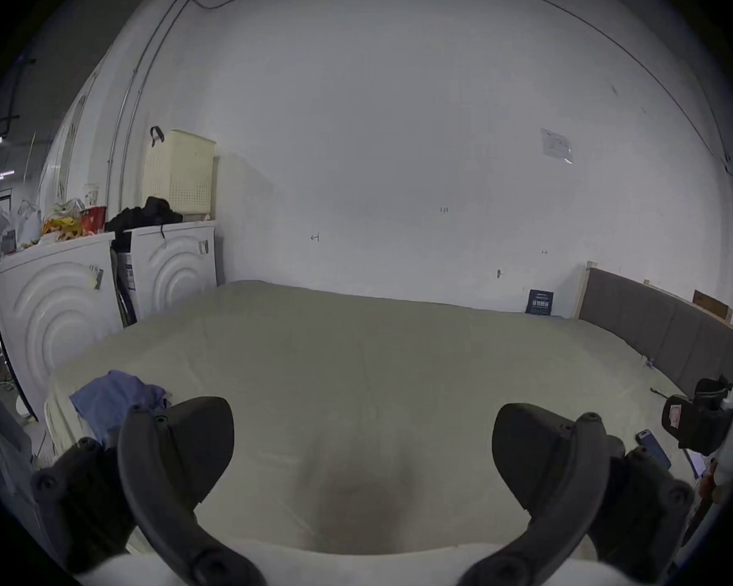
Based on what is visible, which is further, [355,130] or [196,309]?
[355,130]

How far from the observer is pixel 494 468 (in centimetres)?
27.5

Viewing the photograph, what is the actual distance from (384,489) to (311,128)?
142.2 centimetres

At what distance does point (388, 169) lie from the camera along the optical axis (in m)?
1.046

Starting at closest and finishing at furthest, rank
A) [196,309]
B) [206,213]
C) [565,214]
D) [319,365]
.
1. [319,365]
2. [196,309]
3. [565,214]
4. [206,213]

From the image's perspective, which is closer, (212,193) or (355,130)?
(355,130)

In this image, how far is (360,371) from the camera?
0.536 meters

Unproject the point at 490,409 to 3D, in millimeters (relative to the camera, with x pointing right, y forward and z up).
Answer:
(262, 412, -246)

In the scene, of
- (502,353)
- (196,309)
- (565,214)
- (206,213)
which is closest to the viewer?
(502,353)

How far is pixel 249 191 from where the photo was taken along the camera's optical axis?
3.812 ft

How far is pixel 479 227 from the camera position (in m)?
1.057

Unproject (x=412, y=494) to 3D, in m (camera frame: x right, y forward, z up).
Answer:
(0.066, 0.247, -0.285)

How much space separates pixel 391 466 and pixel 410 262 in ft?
3.176

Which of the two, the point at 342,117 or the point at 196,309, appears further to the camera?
the point at 342,117

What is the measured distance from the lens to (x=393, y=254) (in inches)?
45.35

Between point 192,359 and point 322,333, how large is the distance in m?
0.384

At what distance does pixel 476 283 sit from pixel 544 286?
1.415 ft

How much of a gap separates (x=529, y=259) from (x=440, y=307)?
580 millimetres

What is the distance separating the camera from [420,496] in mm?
243

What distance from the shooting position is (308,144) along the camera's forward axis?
1.053 metres

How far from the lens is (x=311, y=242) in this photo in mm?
1194

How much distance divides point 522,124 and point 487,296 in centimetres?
98.6

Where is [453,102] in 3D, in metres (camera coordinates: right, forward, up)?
(0.451, 0.893, 0.985)
